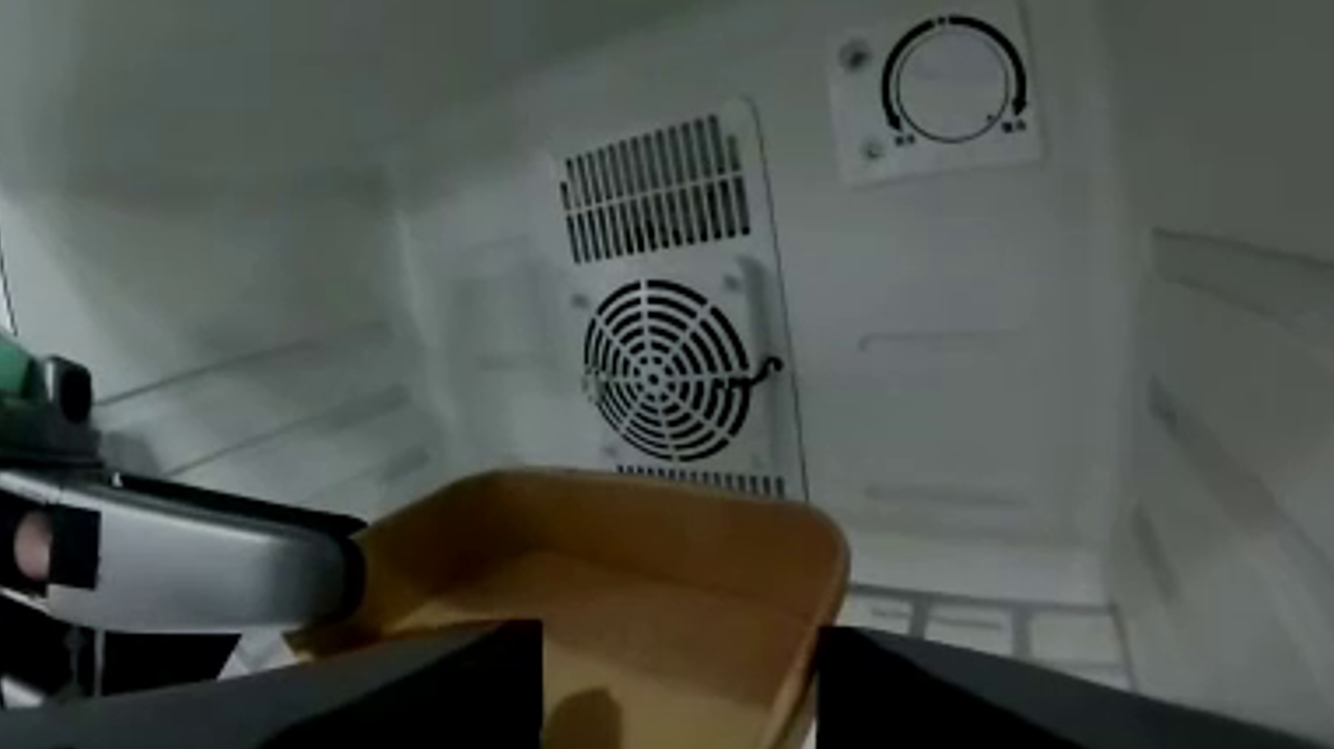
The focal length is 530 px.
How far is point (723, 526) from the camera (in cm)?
14.1
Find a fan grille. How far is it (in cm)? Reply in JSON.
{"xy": [674, 365], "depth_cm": 21.1}
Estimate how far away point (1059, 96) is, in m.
0.128
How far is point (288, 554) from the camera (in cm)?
10.4
